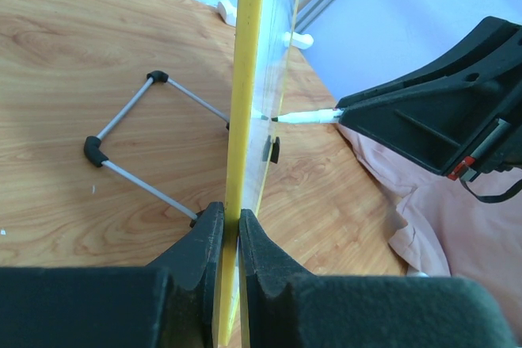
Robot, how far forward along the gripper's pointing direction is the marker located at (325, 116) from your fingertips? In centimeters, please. 10.1 cm.
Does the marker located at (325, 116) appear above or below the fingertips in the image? Above.
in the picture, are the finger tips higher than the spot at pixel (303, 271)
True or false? True.
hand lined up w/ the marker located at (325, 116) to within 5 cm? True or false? False.
